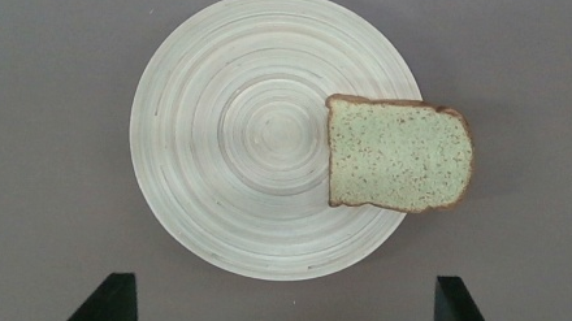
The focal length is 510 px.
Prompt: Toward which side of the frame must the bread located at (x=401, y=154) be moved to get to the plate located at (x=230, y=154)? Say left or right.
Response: Left.

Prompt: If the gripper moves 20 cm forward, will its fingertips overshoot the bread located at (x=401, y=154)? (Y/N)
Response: N.

